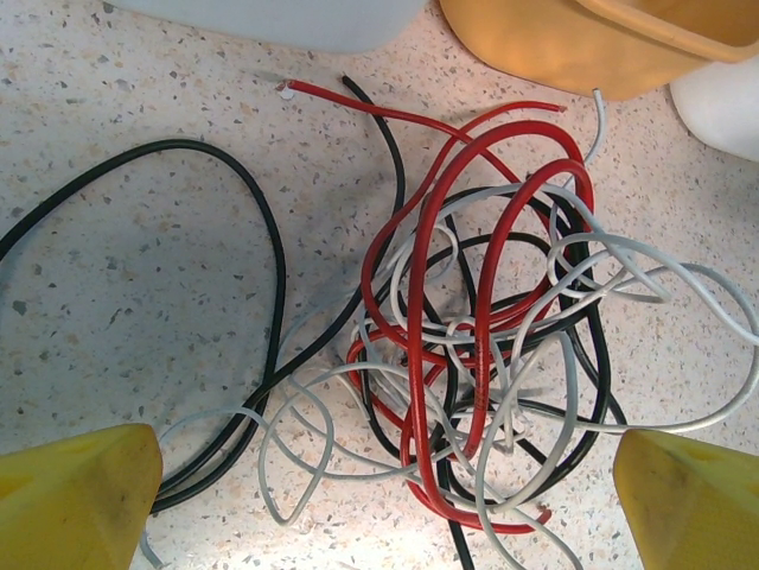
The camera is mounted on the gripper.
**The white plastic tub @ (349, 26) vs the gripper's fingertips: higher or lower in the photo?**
Higher.

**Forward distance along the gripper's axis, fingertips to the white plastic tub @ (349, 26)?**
113 mm.

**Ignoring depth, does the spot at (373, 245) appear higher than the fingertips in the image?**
Yes.

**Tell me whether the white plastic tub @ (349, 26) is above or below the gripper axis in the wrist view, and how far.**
Up 80 mm.

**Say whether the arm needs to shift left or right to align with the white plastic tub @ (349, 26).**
Left.

